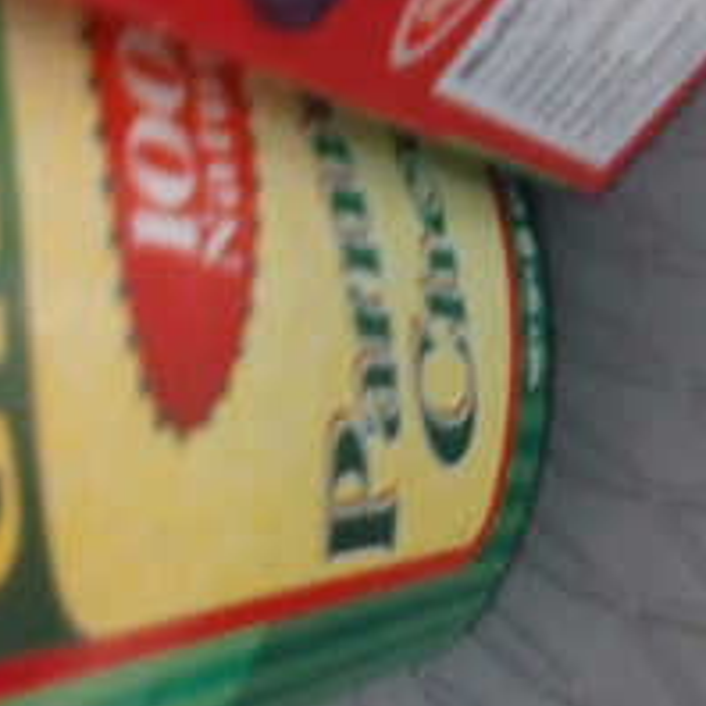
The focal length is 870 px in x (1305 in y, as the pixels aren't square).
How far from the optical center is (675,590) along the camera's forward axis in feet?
0.352

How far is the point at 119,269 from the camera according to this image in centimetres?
6.3

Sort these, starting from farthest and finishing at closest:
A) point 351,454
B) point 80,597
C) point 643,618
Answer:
1. point 643,618
2. point 351,454
3. point 80,597

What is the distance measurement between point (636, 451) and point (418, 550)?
3.1 cm

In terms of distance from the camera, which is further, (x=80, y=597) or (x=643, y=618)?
(x=643, y=618)

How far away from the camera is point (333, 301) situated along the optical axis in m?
0.082

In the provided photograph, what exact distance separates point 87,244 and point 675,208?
7.5 cm

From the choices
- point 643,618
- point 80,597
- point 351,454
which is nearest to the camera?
point 80,597

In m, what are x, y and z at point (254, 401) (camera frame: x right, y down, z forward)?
(-0.008, 0.003, 0.074)

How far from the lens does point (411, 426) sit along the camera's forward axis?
9.3 centimetres

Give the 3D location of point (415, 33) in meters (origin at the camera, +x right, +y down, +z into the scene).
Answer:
(0.005, -0.018, 0.073)

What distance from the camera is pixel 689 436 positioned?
0.349ft

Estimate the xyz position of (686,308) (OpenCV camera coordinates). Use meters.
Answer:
(0.041, -0.004, 0.107)

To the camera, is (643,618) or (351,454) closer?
(351,454)

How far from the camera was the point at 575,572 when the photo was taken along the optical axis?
11.6cm

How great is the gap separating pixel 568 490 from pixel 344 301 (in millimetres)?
47

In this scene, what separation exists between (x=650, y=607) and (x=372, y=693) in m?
0.046

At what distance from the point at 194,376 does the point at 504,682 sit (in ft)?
0.228

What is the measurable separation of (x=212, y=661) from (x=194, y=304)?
0.92 inches

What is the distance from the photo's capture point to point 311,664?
0.094 meters

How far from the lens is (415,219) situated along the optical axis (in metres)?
0.094

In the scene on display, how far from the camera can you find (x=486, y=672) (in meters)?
0.124

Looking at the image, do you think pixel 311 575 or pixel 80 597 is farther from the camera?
pixel 311 575
